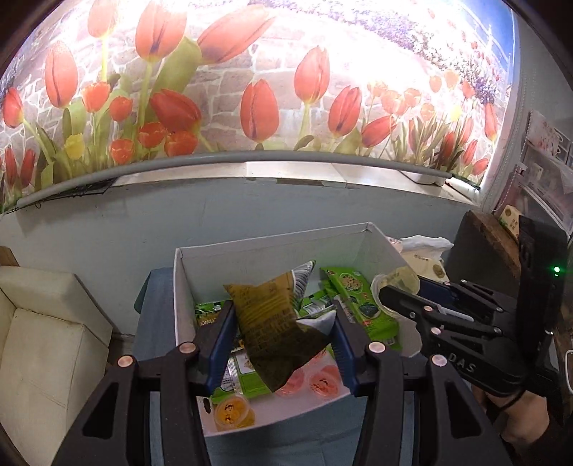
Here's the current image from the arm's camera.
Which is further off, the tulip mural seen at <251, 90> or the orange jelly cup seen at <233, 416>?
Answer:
the tulip mural
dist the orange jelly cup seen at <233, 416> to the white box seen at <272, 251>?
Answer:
0.213 meters
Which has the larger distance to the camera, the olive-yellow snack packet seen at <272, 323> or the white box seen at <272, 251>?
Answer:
the white box
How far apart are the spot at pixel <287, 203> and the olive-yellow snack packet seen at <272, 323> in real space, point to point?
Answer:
0.350 meters
